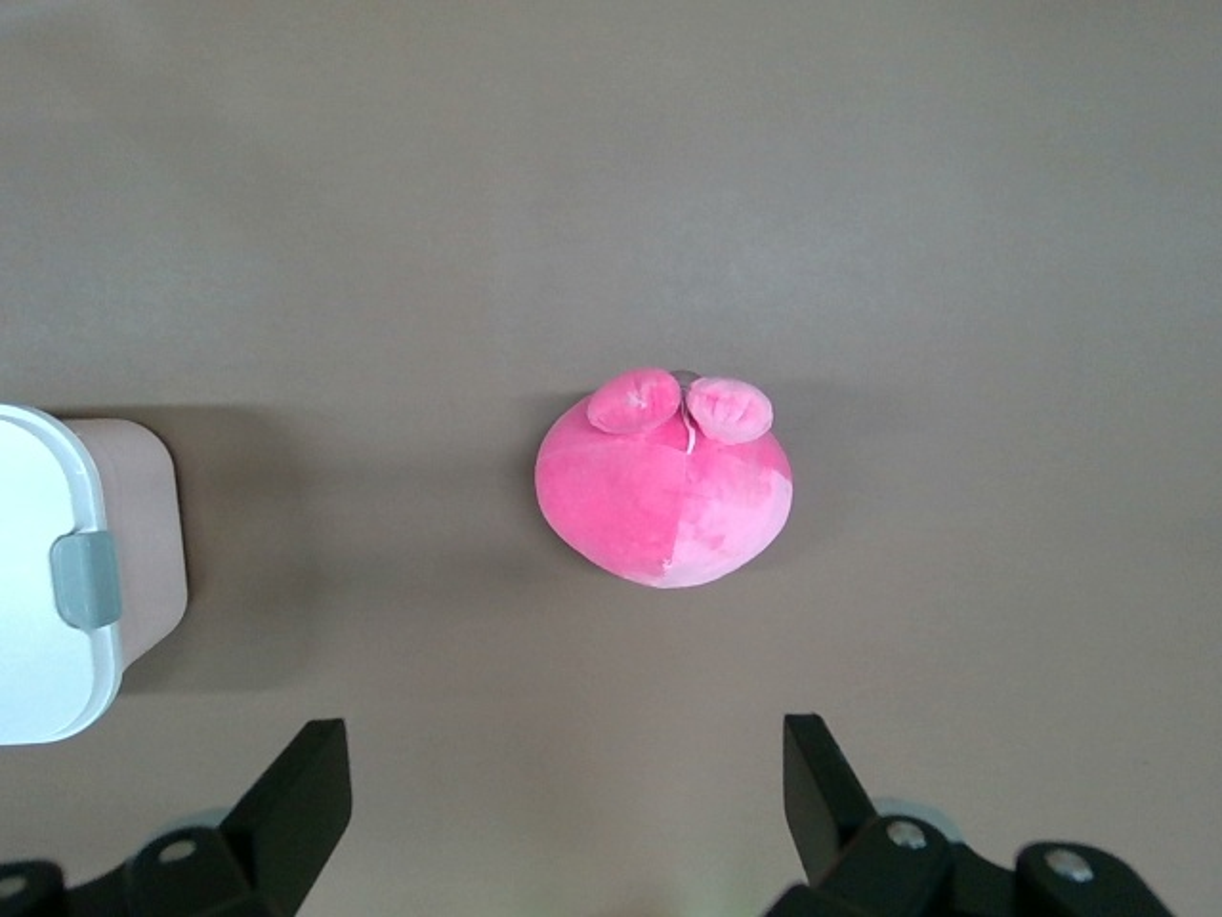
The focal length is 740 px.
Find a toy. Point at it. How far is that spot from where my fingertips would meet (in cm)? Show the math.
Where the fingertips would meet: at (566, 730), depth ≈ 16.4 cm
Toy: at (663, 478), depth ≈ 47.8 cm
Forward = object depth - fingertip depth = 47.8 - 16.4 = 31.4 cm
Right of the fingertips ≈ 4.2 cm
Down from the fingertips ≈ -4.9 cm
Straight-line distance = √(forward² + right² + down²) = √(31.4² + 4.2² + (-4.9)²) = 32.1 cm
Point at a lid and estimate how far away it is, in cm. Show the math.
Position in the image: (62, 658)
Opposite edges: (61, 425), (61, 738)
Span in the image = 738 - 425 = 313 px
Real span ≈ 21.8 cm
Distance from the camera = focal length · real span / span in the image = 740 · 21.8 / 313 = 51.5 cm
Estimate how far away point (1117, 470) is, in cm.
61.9
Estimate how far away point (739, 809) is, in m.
0.672
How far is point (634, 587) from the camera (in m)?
0.642
